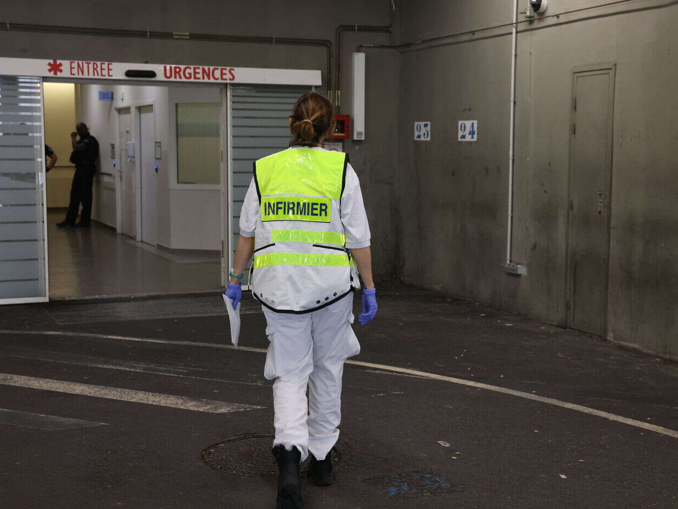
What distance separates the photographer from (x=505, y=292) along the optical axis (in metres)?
9.61

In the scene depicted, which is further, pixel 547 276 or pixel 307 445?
pixel 547 276

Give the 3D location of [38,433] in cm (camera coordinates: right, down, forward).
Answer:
(-176, 105, 520)

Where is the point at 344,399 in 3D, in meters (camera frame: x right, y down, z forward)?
(0.04, 0.99, 6.07)

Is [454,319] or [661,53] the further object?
[454,319]

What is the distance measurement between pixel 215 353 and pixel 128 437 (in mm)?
2286

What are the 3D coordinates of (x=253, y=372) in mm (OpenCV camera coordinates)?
(-652, 899, 6790)

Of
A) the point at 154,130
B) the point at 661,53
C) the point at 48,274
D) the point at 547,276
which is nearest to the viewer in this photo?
the point at 661,53

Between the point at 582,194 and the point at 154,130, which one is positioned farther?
the point at 154,130

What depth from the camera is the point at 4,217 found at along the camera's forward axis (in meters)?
9.55

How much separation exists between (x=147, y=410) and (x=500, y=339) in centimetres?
367

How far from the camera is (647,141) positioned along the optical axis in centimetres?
758

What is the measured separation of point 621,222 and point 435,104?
3465 millimetres

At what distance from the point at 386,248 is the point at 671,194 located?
4796 millimetres

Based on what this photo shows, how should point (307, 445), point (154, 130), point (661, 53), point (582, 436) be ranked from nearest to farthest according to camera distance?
point (307, 445), point (582, 436), point (661, 53), point (154, 130)

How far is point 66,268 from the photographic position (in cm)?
1208

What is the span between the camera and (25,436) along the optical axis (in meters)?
5.13

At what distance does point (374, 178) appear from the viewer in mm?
11495

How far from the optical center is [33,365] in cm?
687

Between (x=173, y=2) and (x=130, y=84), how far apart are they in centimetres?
109

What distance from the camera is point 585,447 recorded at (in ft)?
17.0

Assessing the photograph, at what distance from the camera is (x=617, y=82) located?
7893mm

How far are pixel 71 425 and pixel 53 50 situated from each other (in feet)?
18.4
